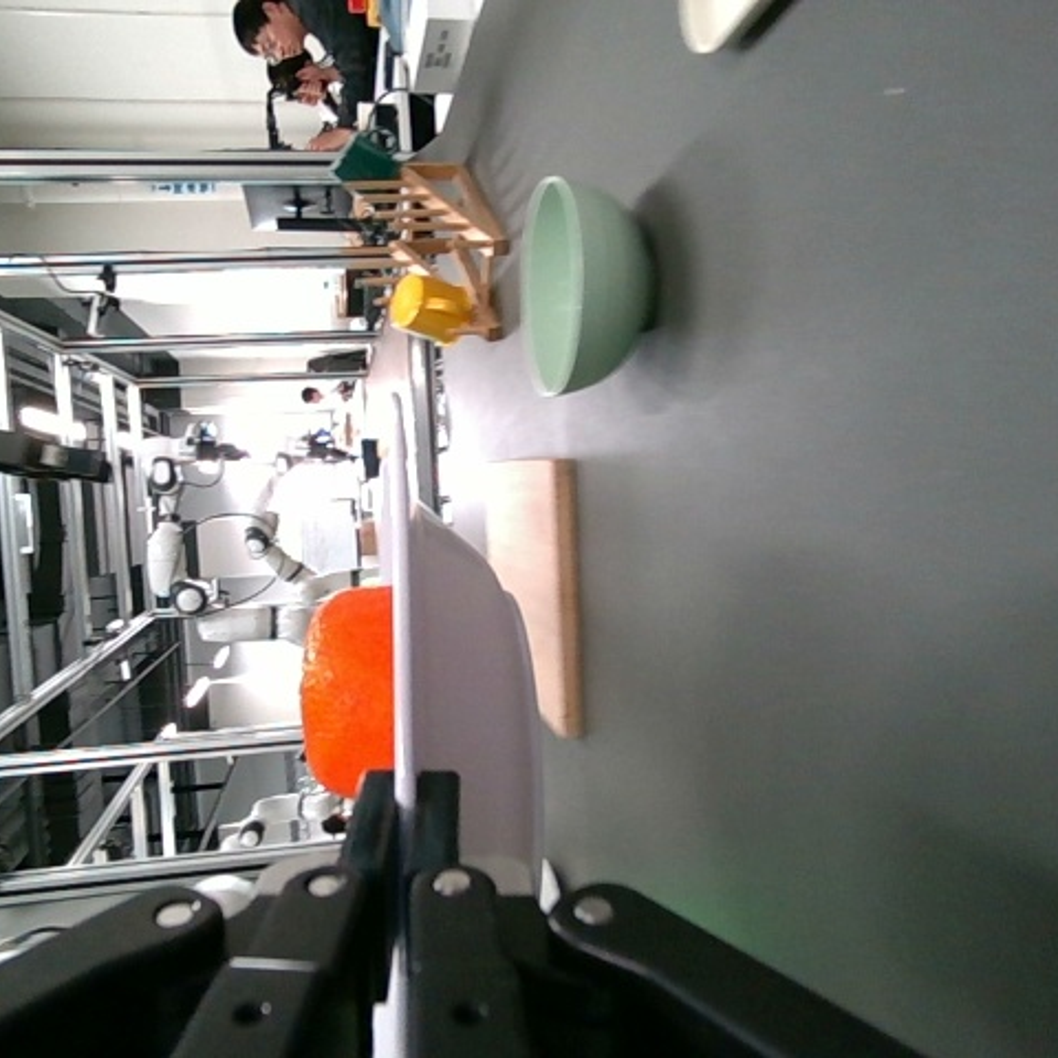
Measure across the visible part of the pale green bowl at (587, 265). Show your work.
Physical size ≈ 11.2 cm
Opposite edges: (588, 188), (588, 384)
Size in pixels = 384 - 188 = 196 px
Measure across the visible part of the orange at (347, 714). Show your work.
Physical size ≈ 5.9 cm
Opposite edges: (346, 589), (349, 796)
Size in pixels = √((349 - 346)² + (796 - 589)²) = 207 px
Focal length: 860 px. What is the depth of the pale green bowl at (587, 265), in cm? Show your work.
Depth = focal length · physical size / size in pixels = 860 · 11.2 / 196 = 49.1 cm
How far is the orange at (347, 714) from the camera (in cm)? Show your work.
Depth = focal length · physical size / size in pixels = 860 · 5.9 / 207 = 24.5 cm
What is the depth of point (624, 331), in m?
0.495
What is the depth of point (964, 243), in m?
0.262
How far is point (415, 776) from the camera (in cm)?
15.4
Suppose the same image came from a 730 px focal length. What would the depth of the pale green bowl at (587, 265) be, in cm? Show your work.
Depth = focal length · physical size / size in pixels = 730 · 11.2 / 196 = 41.7 cm
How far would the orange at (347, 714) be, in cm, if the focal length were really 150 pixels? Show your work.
Depth = focal length · physical size / size in pixels = 150 · 5.9 / 207 = 4.3 cm
